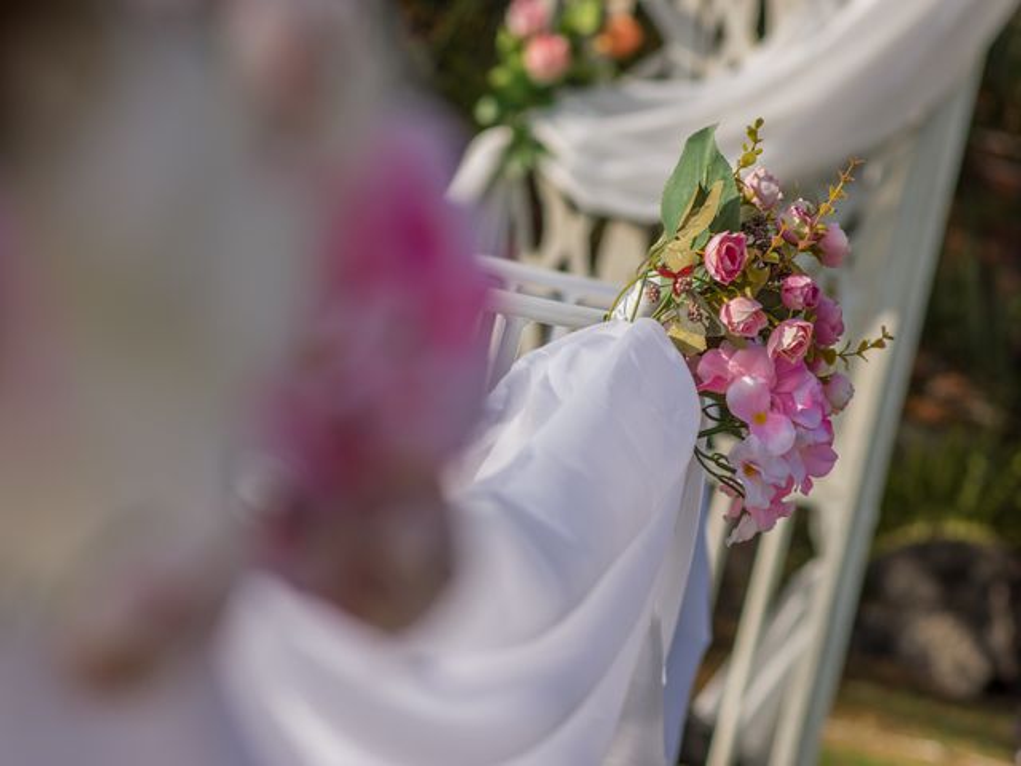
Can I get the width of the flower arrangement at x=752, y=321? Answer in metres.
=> 0.191 m
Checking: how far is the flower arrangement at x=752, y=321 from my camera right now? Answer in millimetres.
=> 1819 mm
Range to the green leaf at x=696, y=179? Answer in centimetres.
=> 192.3 cm
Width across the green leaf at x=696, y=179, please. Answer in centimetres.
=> 4.9 cm
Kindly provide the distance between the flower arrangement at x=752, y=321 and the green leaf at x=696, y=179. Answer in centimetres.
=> 15.1 cm
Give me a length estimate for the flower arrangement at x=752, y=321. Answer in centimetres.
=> 27.2 cm
